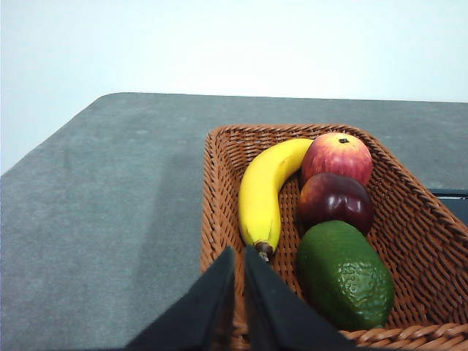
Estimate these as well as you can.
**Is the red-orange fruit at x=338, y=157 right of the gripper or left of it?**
Right, as far as I can tell.

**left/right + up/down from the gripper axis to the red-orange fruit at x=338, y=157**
The gripper should go 9.6cm right and 2.6cm down.

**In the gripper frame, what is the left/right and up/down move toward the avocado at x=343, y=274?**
The offset is 6.5cm right and 6.3cm down.

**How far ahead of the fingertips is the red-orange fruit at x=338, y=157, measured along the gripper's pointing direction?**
I'd say 20.5cm.

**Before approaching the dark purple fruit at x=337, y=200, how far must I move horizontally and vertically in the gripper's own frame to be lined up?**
It's 8.1cm right and 4.6cm down.

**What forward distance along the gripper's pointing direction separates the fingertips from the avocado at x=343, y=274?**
Estimated 7.3cm.

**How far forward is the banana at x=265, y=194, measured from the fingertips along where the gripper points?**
I'd say 16.8cm.

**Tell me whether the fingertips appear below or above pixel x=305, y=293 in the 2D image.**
The fingertips appear above pixel x=305, y=293 in the 2D image.

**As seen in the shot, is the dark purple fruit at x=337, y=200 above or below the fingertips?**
The dark purple fruit at x=337, y=200 appears above the fingertips in the shot.

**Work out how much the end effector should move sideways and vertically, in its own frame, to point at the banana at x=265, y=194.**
You'd move 2.2cm right and 4.9cm down.

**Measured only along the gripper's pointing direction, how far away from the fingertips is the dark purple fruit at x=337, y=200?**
14.9cm.

